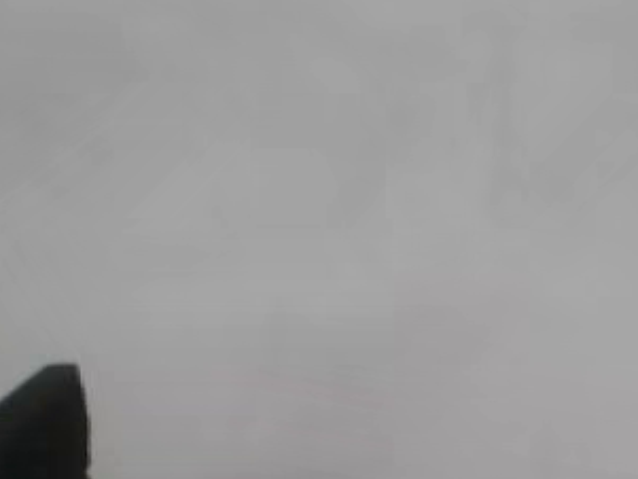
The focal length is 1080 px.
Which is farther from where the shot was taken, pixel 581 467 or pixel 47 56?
pixel 47 56

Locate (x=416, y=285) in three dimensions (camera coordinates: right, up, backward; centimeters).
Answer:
(3.8, -1.8, -42.7)

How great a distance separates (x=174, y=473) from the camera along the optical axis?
1.268 ft

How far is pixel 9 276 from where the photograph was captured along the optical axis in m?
0.44

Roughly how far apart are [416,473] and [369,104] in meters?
0.18

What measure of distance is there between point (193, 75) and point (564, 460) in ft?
0.80

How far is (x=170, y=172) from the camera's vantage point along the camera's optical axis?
1.543ft

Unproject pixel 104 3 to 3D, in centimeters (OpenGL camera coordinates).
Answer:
(-10.5, 11.6, -53.8)

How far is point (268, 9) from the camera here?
0.53 metres

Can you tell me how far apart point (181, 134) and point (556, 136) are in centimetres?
16.5

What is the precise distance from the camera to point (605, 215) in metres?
0.44

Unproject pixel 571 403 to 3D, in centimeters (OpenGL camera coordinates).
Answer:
(9.0, -5.9, -39.1)

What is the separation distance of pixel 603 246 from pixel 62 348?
21.2cm

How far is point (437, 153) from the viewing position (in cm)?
46.8

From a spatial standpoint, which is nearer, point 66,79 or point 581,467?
point 581,467

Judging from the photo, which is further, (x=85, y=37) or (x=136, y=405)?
(x=85, y=37)

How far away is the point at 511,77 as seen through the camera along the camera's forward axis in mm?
493

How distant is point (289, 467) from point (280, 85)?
18.7cm

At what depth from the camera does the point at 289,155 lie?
0.47 meters

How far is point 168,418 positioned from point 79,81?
0.594 feet

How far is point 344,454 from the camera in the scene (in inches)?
15.20
